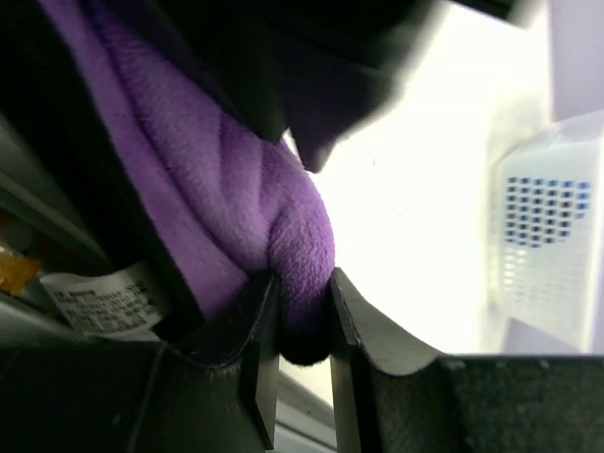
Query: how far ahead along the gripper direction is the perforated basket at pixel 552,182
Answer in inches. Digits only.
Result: 8.4
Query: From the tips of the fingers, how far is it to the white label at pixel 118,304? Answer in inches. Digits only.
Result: 2.5
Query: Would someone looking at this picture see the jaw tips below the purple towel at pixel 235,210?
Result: yep
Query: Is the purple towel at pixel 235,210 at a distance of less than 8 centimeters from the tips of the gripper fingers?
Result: yep
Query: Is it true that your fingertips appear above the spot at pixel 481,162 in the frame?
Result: nope
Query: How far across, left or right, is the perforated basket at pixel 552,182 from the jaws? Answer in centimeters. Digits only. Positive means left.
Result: -24.9
